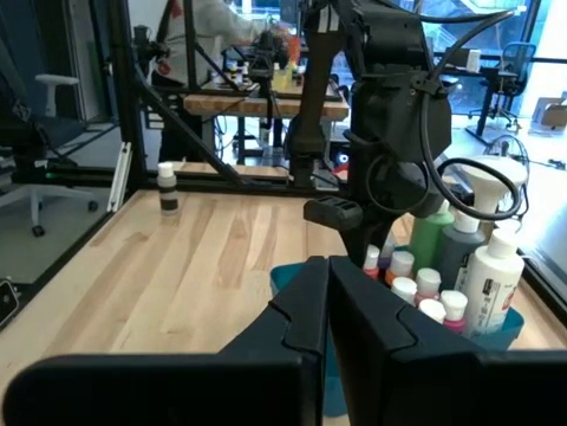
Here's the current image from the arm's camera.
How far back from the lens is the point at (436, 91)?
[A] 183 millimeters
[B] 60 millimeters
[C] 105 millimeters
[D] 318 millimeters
D
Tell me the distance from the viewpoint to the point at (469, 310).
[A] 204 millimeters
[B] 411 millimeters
B
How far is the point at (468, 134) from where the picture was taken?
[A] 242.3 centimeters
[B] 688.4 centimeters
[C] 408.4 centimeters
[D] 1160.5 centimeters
C
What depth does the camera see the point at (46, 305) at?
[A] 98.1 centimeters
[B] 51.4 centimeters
B
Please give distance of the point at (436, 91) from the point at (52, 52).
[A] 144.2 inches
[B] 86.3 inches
A
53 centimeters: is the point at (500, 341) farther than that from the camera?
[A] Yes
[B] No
B
